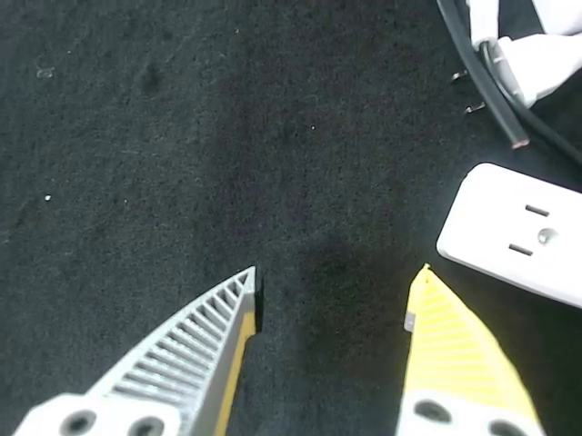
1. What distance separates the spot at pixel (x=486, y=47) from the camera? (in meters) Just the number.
0.125
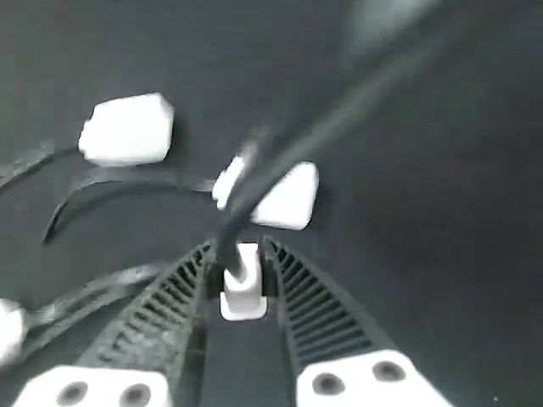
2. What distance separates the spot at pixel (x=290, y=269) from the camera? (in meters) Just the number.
0.115
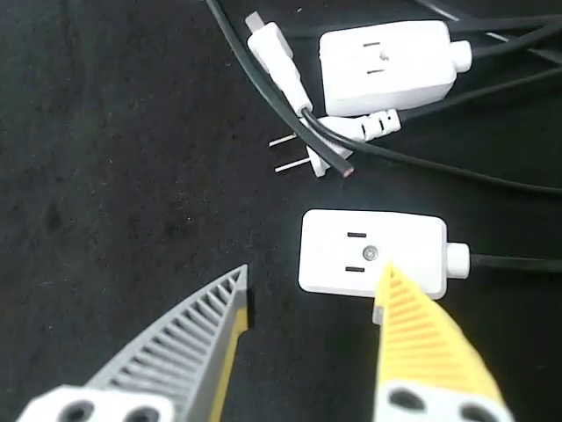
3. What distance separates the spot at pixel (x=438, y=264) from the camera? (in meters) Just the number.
0.127
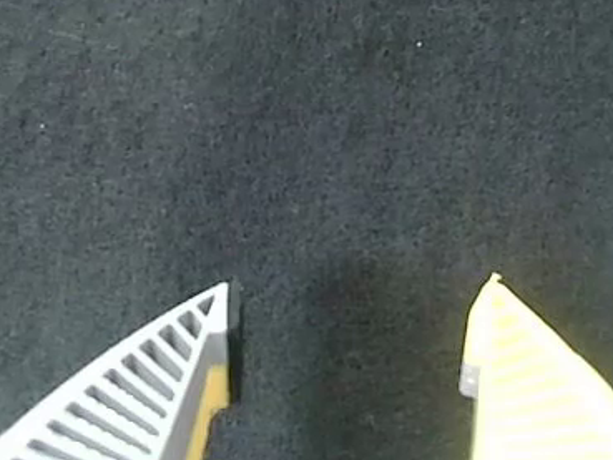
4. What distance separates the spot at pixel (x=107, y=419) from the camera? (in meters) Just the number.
0.094
